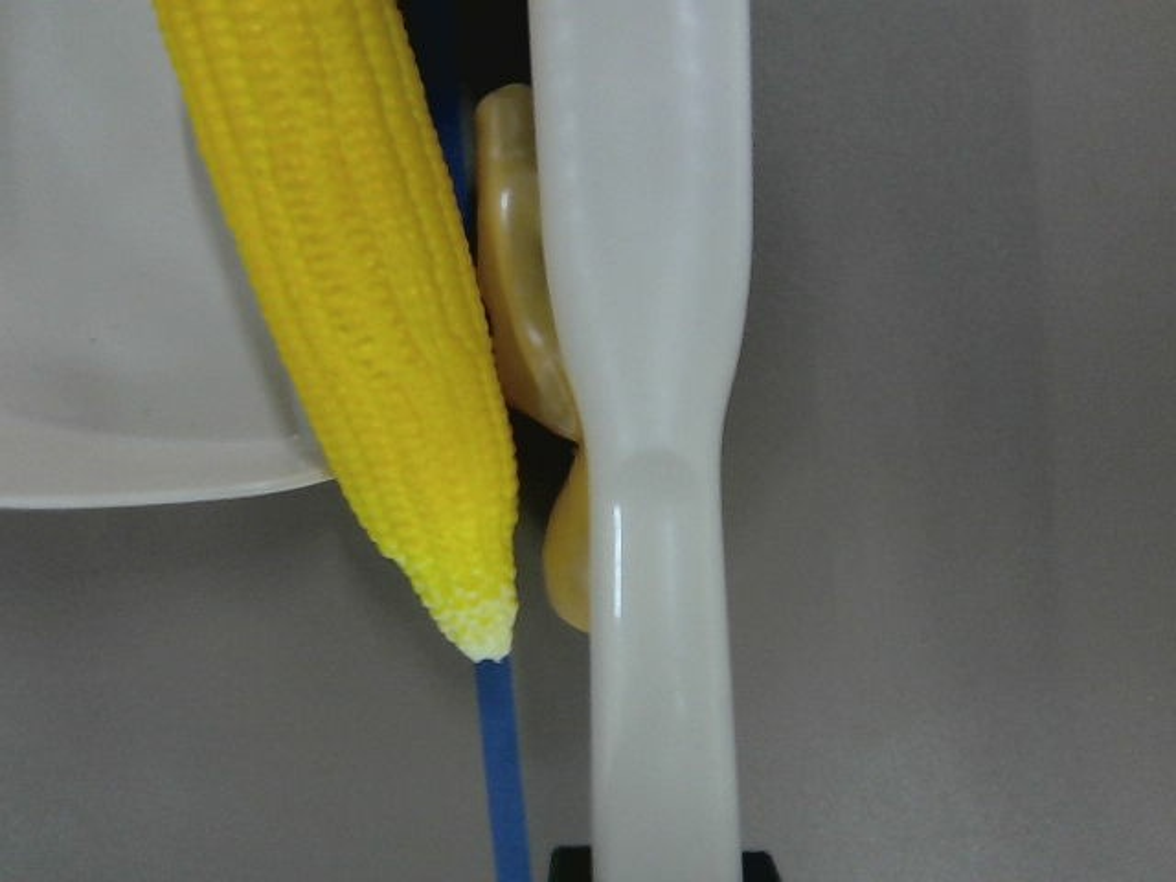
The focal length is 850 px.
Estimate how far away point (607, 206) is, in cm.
13.8
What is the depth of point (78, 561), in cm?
23.7
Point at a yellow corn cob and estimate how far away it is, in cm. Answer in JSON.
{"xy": [304, 92], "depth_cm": 17.0}
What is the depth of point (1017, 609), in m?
0.226
